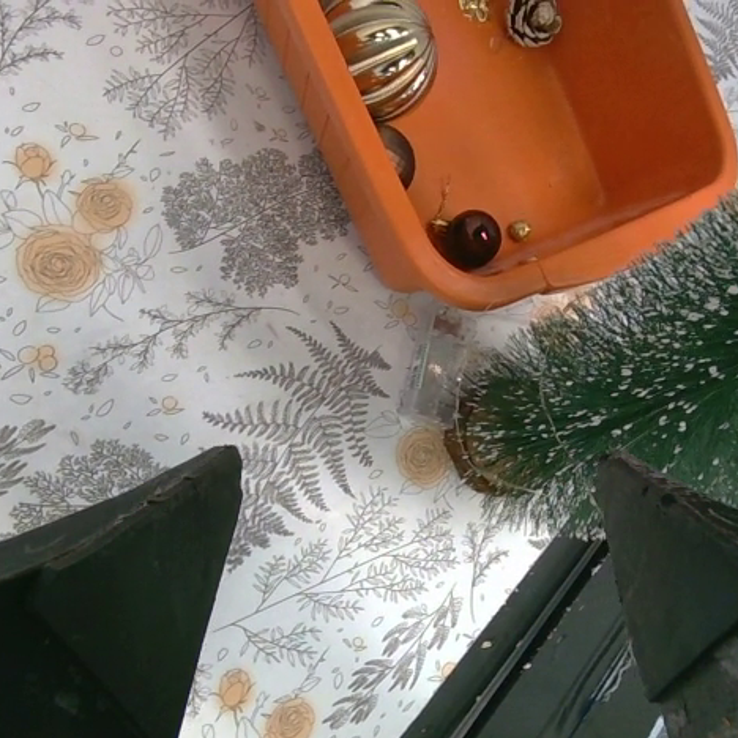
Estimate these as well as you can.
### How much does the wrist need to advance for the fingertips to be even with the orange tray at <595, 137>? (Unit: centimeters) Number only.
38.0

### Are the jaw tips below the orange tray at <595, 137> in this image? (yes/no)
yes

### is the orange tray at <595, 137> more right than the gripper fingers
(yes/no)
yes

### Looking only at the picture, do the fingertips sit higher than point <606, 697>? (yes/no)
yes

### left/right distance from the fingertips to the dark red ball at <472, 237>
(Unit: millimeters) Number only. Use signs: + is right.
32

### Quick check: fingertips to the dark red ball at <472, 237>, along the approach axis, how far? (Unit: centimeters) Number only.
25.1

